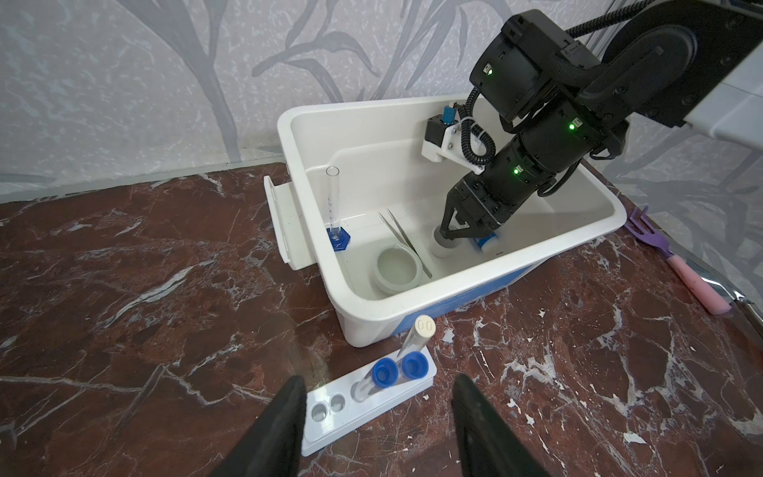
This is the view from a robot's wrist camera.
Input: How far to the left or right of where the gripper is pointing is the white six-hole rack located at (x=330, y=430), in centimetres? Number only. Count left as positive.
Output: +4.2
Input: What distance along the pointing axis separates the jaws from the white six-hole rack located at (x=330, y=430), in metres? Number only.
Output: 0.082
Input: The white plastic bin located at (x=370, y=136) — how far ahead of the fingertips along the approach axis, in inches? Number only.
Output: 12.0
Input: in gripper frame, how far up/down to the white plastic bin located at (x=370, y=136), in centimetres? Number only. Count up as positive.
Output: +4.2
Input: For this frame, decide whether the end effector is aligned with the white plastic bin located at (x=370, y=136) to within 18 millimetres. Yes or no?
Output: No.
